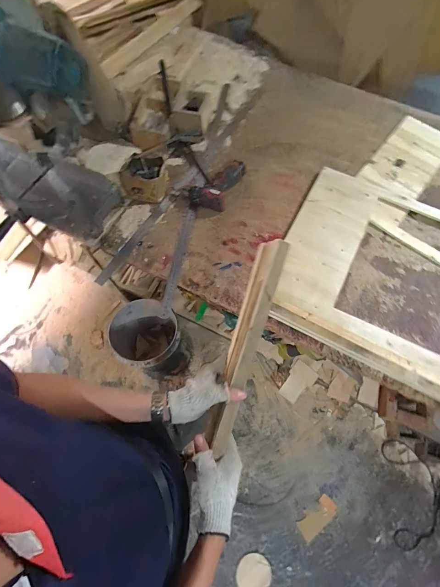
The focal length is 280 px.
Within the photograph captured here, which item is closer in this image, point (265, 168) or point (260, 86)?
point (265, 168)

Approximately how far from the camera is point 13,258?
5.365 feet

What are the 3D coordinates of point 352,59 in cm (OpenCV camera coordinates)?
(62.8, -108.4, 140.6)

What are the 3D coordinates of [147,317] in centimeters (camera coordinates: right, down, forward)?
(-34.7, 12.6, 139.8)

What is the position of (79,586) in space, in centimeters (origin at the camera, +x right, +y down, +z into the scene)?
(-11.2, 23.5, 20.9)

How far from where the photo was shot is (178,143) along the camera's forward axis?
3.370 feet

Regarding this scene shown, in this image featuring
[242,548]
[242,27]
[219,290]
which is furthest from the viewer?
[242,27]

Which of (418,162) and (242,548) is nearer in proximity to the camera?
(418,162)

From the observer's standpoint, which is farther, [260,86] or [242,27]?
[242,27]

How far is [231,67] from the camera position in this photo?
1.17 metres

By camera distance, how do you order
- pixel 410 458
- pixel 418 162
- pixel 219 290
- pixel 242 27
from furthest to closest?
1. pixel 242 27
2. pixel 410 458
3. pixel 418 162
4. pixel 219 290

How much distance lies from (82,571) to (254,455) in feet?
3.94

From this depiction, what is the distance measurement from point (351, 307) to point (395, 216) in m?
0.35

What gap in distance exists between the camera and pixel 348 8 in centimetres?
126.7

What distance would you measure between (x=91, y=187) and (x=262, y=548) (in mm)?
1518

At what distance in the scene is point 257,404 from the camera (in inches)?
53.48

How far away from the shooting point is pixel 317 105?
107.6 cm

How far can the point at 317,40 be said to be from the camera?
139.0cm

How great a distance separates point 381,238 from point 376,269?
4.13 inches

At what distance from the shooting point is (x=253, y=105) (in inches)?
43.37

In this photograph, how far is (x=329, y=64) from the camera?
1447 millimetres

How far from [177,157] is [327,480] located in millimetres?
1479

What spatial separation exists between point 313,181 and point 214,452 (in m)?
0.86
